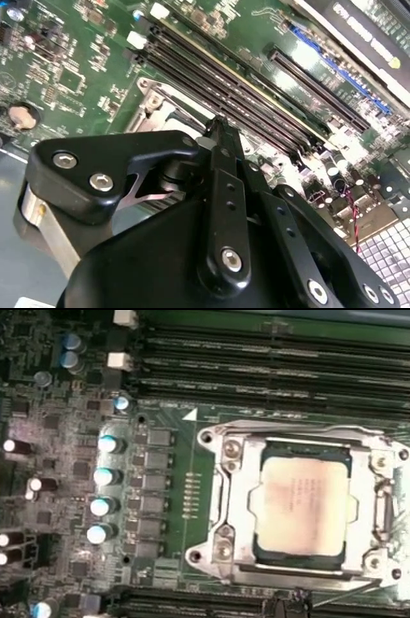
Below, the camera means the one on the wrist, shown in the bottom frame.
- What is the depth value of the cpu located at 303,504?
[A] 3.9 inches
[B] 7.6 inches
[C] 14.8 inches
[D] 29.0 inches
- [B] 7.6 inches
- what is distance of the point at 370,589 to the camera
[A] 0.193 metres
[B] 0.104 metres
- [A] 0.193 metres
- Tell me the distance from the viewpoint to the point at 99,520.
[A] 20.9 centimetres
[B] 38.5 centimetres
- [A] 20.9 centimetres
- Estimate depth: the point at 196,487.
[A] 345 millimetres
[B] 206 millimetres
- [B] 206 millimetres
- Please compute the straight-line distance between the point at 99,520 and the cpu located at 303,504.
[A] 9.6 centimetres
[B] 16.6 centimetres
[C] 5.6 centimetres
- [A] 9.6 centimetres
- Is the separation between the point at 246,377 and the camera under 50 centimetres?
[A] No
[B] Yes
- [B] Yes
